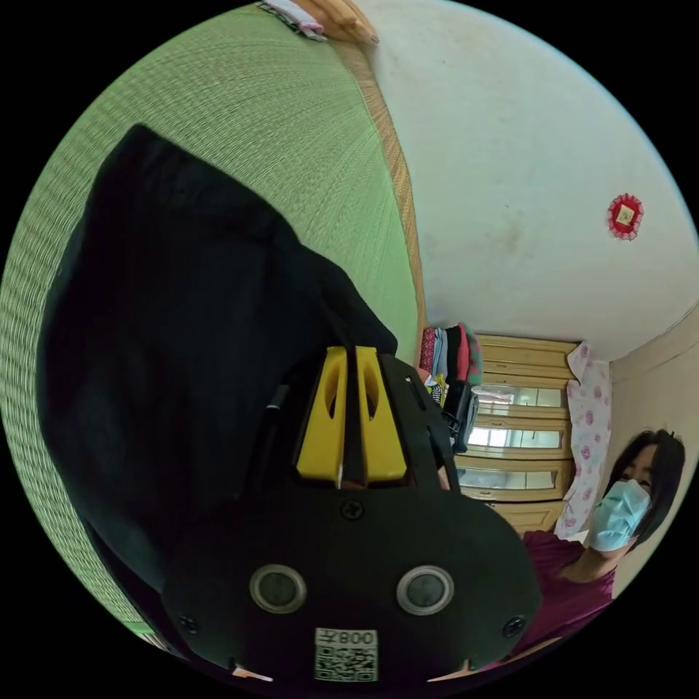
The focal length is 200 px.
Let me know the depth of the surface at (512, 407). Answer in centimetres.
144.7 centimetres
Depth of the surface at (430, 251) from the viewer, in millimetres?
977 millimetres
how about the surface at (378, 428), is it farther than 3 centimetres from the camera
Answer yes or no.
yes
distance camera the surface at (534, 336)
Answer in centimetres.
147.8 centimetres
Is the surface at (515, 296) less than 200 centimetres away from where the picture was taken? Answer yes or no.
yes
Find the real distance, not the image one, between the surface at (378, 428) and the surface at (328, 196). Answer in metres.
0.247 metres
